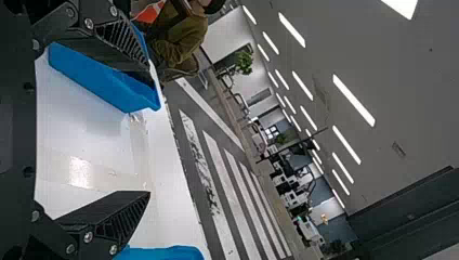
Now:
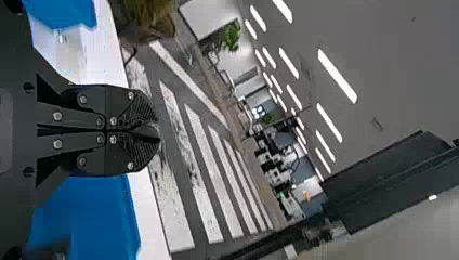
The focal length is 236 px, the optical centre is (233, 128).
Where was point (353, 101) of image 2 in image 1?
[371, 125]
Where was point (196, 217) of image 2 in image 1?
[218, 249]
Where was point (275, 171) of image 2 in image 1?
[291, 194]
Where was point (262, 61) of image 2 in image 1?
[275, 82]
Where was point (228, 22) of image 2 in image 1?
[241, 46]
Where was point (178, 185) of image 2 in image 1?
[199, 216]
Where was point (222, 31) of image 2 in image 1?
[235, 56]
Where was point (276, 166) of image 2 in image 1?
[292, 188]
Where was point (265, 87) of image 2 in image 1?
[278, 107]
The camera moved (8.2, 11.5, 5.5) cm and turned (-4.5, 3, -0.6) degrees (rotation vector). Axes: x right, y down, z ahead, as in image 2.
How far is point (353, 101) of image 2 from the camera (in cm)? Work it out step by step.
Match in image 1: (371, 125)
Lens distortion: small
With the camera's turn undone = (371, 125) rotated by (4.5, -3, 0.6) degrees = (355, 108)
Parallax in y = 108 − 101 = 7 px, too small to triangulate
Depth ≈ 430.6 cm
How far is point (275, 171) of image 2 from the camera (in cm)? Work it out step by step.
Match in image 1: (291, 194)
Lens distortion: small
With the camera's turn undone = (291, 194) rotated by (4.5, -3, 0.6) degrees = (277, 174)
Parallax in y = 174 − 171 = 3 px, too small to triangulate
Depth ≈ 931.2 cm
